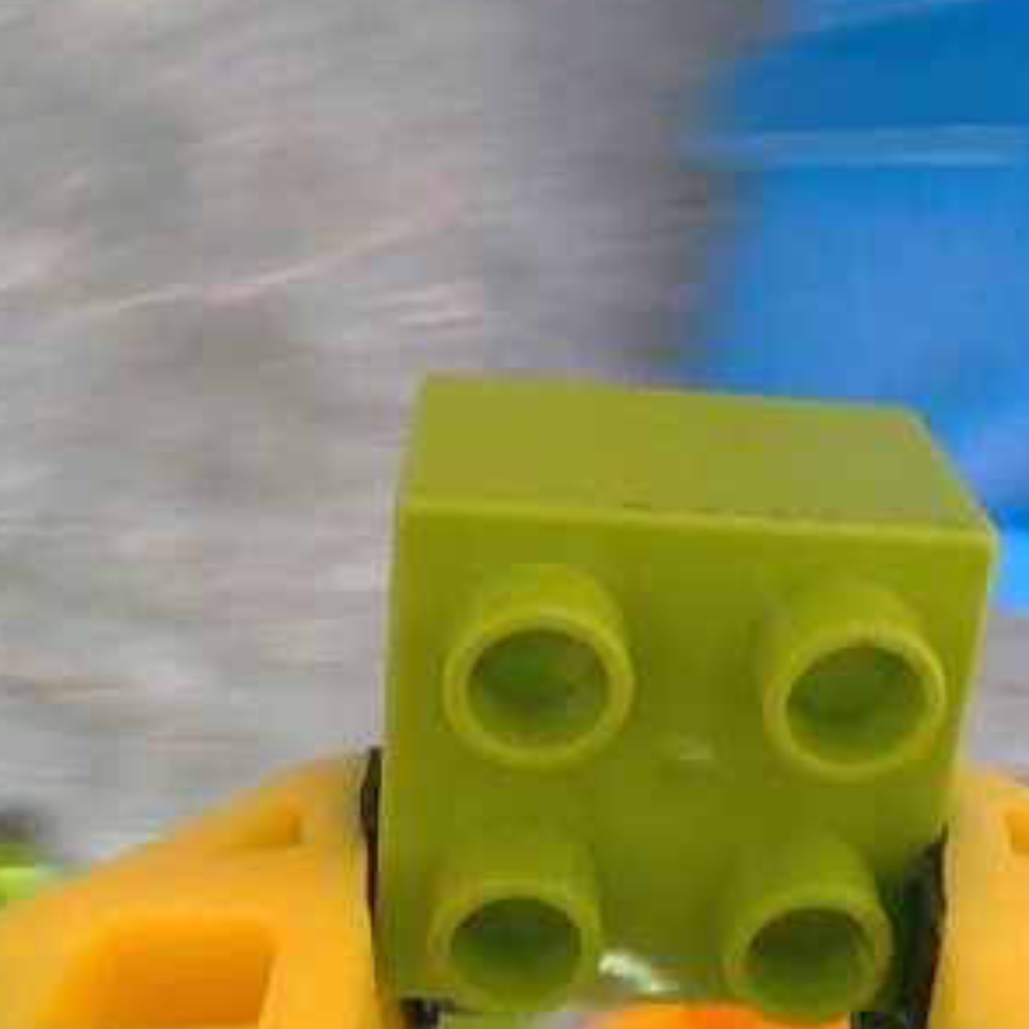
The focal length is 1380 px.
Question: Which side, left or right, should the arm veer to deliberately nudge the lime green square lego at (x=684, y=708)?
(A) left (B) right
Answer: B

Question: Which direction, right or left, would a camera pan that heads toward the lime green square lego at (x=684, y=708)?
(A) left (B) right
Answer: B

